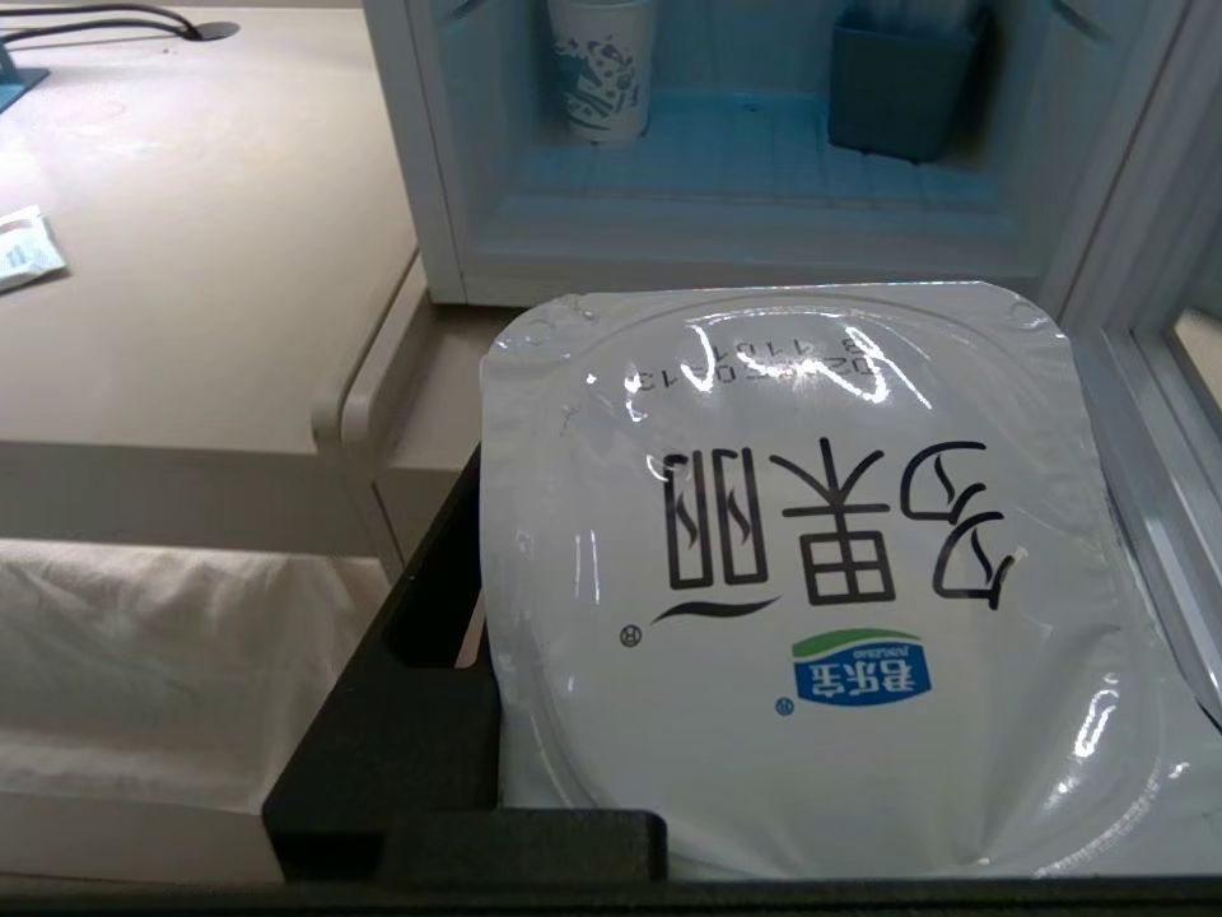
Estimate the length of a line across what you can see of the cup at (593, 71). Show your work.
Physical size ≈ 5.9 cm
Edge pixels: (558, 71), (649, 71)
Size in the image = 649 - 558 = 91 px
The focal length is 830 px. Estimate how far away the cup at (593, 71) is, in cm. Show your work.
Distance = focal length · physical size / size in the image = 830 · 5.9 / 91 = 53.8 cm
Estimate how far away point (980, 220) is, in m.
0.483
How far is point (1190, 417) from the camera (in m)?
0.349
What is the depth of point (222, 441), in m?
0.439
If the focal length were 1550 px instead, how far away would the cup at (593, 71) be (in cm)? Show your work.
Distance = focal length · physical size / size in the image = 1550 · 5.9 / 91 = 100.5 cm
